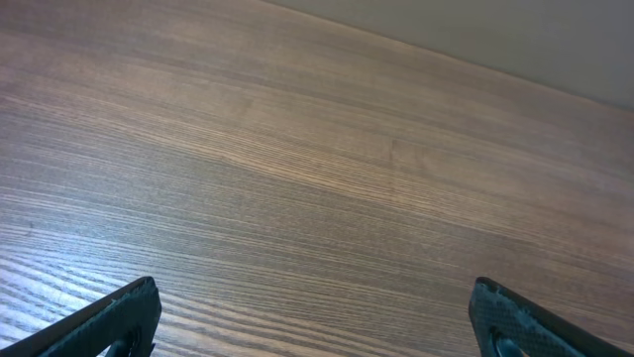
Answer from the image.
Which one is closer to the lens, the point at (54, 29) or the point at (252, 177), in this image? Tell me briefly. I'd say the point at (252, 177).
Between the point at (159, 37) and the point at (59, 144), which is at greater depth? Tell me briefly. My answer is the point at (159, 37).
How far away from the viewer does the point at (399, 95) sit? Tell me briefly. About 44.0 cm from the camera.
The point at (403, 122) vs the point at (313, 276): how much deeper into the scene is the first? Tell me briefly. Around 16.1 cm deeper.
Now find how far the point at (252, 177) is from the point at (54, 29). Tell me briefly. Somewhere around 30.6 cm.
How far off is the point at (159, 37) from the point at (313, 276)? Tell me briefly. It comes to 35.9 cm.
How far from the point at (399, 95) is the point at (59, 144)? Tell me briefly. Approximately 38.0 cm.
